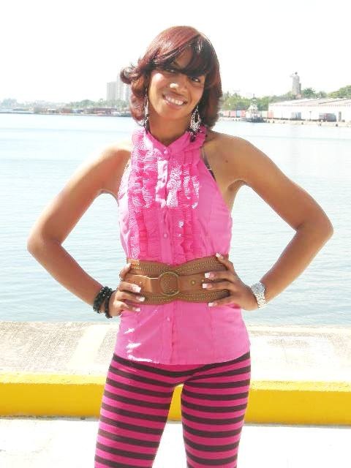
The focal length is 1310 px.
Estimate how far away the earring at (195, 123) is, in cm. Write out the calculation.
Endpoints: (197, 105), (192, 141)
Actual size: about 9.0 cm
Size in the image = sqrt((197 - 192)^2 + (141 - 105)^2) = 36 px
Distance = focal length * actual size / size in the image = 1310 * 9.0 / 36 = 327.5 cm
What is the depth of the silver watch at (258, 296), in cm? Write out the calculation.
Endpoints: (253, 284), (262, 308)
Actual size: about 6.6 cm
Size in the image = sqrt((262 - 253)^2 + (308 - 284)^2) = 26 px
Distance = focal length * actual size / size in the image = 1310 * 6.6 / 26 = 332.5 cm
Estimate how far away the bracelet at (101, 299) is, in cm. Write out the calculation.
Endpoints: (109, 287), (94, 311)
Actual size: about 7.3 cm
Size in the image = sqrt((109 - 94)^2 + (311 - 287)^2) = 28 px
Distance = focal length * actual size / size in the image = 1310 * 7.3 / 28 = 341.5 cm
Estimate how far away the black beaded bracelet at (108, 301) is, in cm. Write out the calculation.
Endpoints: (110, 287), (107, 318)
Actual size: about 8.0 cm
Size in the image = sqrt((110 - 107)^2 + (318 - 287)^2) = 31 px
Distance = focal length * actual size / size in the image = 1310 * 8.0 / 31 = 338.1 cm
